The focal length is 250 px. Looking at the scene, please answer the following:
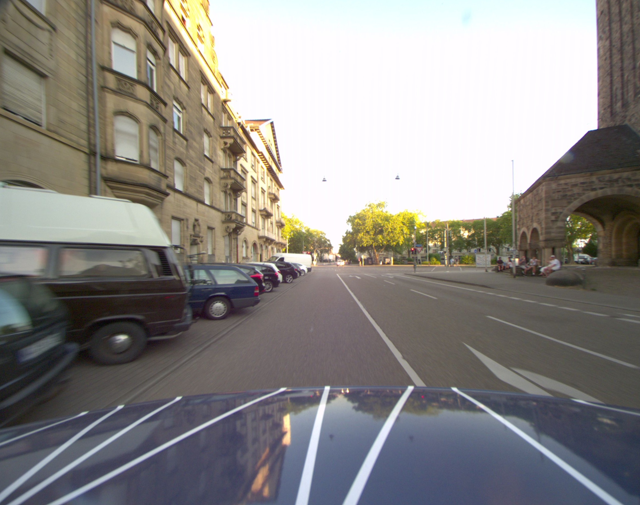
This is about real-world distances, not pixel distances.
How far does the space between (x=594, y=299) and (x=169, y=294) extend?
1336 cm

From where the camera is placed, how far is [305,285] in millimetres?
17197

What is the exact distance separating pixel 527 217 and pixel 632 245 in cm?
668

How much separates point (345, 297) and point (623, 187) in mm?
18838

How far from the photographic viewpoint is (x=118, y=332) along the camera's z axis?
3.91 m

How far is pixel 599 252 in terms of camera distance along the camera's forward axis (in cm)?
1981

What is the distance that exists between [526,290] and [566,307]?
13.5 ft

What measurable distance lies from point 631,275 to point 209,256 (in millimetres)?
26078

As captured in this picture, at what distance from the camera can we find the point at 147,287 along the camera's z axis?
12.4 feet

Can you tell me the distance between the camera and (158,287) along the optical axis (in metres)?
3.86

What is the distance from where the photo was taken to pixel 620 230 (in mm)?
17848

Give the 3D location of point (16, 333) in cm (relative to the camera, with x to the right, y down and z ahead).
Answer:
(-254, 68, 212)

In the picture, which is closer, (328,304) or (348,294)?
(328,304)

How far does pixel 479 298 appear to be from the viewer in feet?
32.3

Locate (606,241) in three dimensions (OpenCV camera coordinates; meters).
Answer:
(22.72, -0.89, 18.90)

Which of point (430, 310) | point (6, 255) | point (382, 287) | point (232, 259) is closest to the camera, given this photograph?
point (6, 255)

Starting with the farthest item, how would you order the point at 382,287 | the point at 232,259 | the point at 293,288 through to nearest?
the point at 232,259
the point at 293,288
the point at 382,287

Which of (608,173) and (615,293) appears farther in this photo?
(608,173)

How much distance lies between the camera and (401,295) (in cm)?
1103

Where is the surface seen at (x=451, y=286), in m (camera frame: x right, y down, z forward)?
(7.90, 2.04, 14.49)

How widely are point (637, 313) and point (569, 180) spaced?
1343cm

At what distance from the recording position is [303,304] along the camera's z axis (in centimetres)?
968

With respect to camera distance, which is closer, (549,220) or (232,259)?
(549,220)
